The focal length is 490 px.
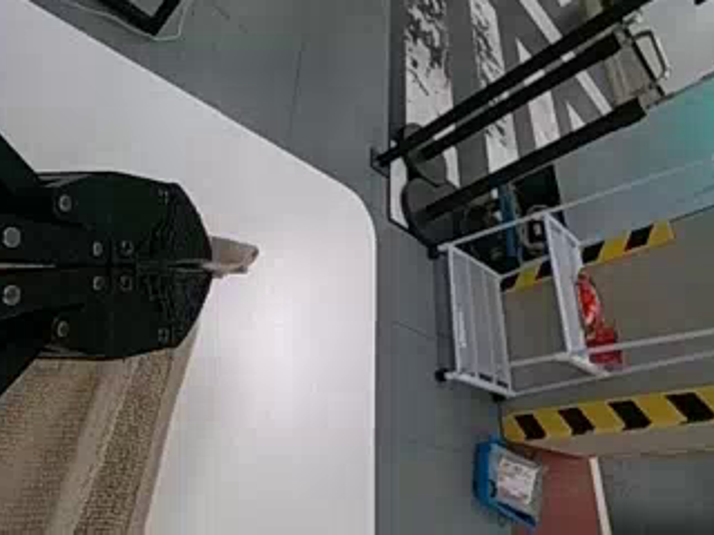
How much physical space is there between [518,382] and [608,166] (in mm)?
1049

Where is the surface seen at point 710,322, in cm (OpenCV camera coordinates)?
(117.7, 18.3, 155.5)

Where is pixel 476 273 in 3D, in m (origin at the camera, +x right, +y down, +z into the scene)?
(0.515, 0.024, 2.065)

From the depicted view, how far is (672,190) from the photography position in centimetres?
180.3

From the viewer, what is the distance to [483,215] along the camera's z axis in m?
2.354

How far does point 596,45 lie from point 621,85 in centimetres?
585.9

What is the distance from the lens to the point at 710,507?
144.34 inches

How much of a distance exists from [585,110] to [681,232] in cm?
371.1

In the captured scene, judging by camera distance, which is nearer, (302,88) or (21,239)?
(21,239)

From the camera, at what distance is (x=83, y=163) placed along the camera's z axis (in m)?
0.263

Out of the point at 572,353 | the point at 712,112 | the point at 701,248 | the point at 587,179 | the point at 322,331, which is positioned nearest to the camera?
the point at 322,331

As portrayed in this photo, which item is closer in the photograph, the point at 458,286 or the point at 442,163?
the point at 458,286

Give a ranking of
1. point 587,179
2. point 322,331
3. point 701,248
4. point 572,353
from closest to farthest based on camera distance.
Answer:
point 322,331 → point 572,353 → point 701,248 → point 587,179

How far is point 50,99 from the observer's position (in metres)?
0.262

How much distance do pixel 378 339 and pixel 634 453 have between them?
140.7 cm

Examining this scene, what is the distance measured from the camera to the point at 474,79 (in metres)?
2.979

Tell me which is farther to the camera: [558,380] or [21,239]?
[558,380]

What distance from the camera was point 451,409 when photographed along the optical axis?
1766mm

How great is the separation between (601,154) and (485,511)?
5.278 feet

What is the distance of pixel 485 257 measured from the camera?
2.275 m

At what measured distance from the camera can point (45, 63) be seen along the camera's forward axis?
26.7 centimetres

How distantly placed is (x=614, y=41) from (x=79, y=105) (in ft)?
6.074

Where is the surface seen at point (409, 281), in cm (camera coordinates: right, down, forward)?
(20.1, 5.5, 183.3)
